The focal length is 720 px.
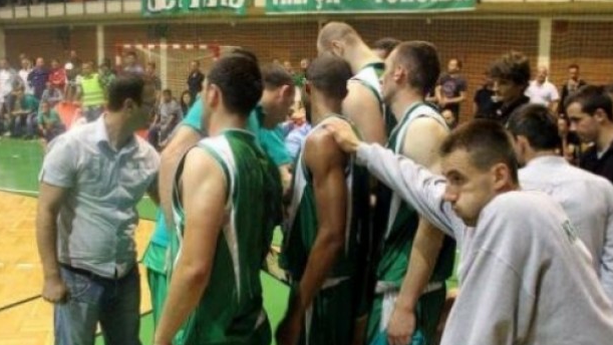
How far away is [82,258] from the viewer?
3003 millimetres

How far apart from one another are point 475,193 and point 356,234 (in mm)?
1243

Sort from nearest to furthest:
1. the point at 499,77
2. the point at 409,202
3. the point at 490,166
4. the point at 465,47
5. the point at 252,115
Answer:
the point at 490,166 < the point at 409,202 < the point at 252,115 < the point at 499,77 < the point at 465,47

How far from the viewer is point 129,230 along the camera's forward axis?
10.4ft

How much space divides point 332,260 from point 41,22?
21725 millimetres

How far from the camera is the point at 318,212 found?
253 centimetres

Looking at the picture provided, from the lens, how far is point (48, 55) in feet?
75.1

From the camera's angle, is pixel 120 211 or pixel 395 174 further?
pixel 120 211

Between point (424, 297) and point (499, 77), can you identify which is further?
point (499, 77)

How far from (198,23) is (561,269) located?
1758cm

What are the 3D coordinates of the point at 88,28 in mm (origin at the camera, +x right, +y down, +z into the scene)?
(-6453, -4268, 21383)

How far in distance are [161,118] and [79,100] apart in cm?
223

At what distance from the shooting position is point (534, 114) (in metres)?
2.66

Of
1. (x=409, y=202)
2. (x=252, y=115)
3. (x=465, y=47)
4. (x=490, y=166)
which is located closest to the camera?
(x=490, y=166)

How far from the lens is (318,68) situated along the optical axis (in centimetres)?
268

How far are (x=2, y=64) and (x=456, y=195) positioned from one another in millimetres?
17631

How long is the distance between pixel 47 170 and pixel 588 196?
6.80 feet

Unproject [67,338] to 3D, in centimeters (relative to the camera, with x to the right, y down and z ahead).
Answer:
(-97, 68, 297)

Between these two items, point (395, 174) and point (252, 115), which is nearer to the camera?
point (395, 174)

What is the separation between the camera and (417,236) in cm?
246

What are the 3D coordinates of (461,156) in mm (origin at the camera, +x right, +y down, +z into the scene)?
(330, -33, 1546)

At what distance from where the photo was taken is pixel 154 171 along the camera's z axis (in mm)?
3198

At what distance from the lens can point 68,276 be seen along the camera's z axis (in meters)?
3.02
